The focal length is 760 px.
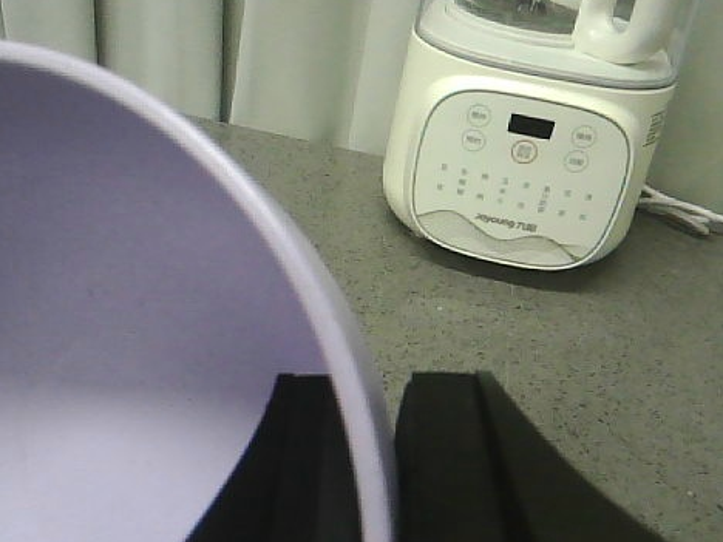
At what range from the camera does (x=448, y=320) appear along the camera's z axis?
539 millimetres

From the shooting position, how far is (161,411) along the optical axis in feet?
0.516

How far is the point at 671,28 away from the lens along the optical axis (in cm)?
51.1

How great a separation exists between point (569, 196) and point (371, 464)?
0.480 m

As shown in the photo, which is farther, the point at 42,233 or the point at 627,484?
the point at 627,484

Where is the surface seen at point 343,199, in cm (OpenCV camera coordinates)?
(-1.6, -6.2, 66.8)

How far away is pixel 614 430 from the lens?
469 millimetres

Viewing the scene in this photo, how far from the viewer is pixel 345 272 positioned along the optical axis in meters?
0.575

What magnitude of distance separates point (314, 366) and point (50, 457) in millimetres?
66

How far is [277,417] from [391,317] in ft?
1.430

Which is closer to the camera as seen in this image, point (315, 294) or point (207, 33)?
point (315, 294)

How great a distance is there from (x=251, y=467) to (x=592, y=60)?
0.489 metres

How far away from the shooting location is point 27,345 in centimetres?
15.9

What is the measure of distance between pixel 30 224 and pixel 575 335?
1.502 ft

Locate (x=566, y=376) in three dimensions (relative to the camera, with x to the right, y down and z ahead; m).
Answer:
(0.135, 0.069, 0.506)

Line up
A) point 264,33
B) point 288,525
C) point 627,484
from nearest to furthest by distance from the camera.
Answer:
point 288,525 < point 627,484 < point 264,33

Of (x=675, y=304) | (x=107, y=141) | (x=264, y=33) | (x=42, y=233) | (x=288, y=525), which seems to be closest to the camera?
(x=288, y=525)

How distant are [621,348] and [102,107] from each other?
1.591 feet

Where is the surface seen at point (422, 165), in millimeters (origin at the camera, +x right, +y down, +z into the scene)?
(44, -76, 550)

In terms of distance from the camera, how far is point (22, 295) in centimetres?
15.4

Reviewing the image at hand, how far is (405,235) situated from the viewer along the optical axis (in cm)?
63.0

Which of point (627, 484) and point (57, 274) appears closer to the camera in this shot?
point (57, 274)

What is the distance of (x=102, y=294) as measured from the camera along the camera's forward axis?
0.151 meters
